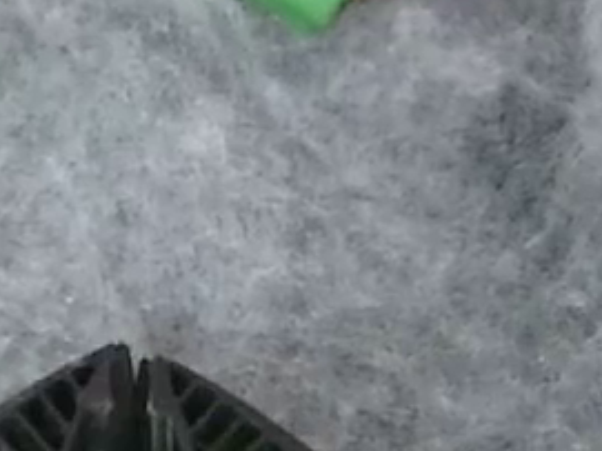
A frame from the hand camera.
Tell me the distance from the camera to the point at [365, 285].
143 millimetres

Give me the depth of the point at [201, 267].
137 millimetres

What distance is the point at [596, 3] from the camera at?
155 millimetres

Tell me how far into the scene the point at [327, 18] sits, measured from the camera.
135 millimetres

